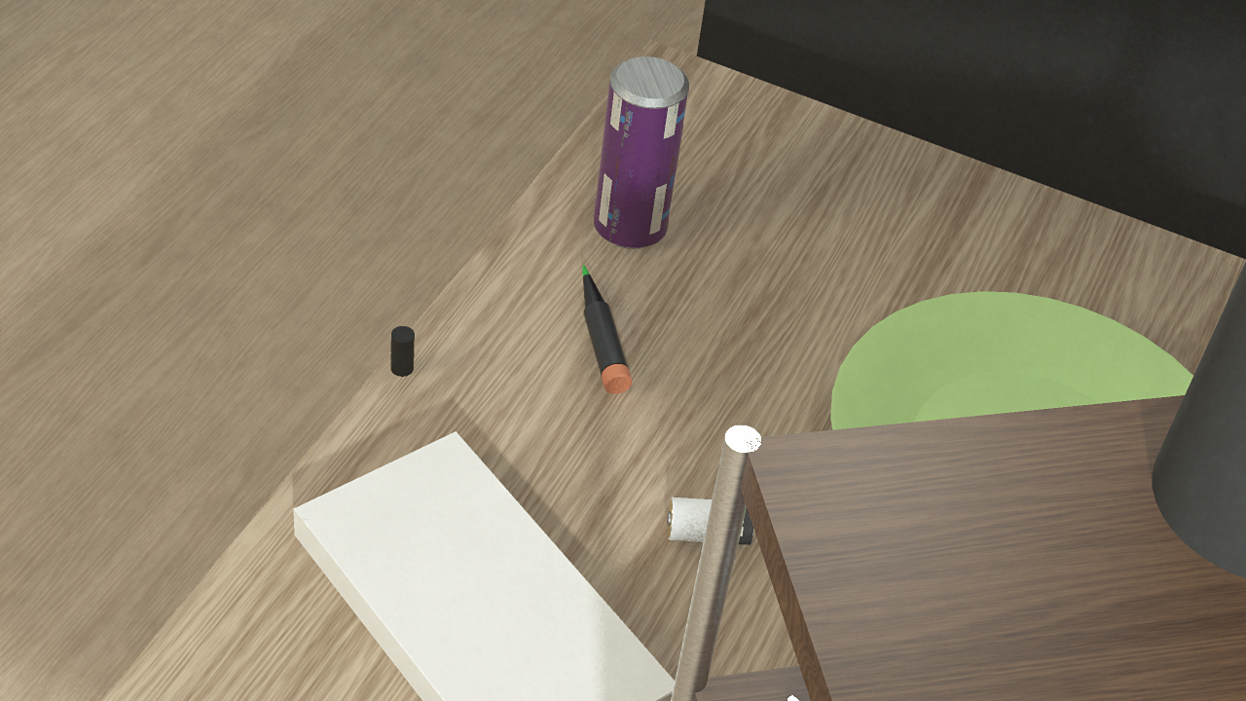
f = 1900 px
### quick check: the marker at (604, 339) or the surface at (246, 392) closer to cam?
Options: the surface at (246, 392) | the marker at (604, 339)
the marker at (604, 339)

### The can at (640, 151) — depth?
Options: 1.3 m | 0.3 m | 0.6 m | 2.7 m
1.3 m

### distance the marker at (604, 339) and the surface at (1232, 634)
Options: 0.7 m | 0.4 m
0.7 m

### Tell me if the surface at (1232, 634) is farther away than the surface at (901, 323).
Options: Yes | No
No

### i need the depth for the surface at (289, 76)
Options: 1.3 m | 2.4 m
2.4 m

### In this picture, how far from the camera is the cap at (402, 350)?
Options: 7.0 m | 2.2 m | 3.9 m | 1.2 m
1.2 m

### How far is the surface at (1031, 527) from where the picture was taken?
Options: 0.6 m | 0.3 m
0.6 m

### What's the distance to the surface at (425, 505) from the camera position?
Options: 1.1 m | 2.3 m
1.1 m

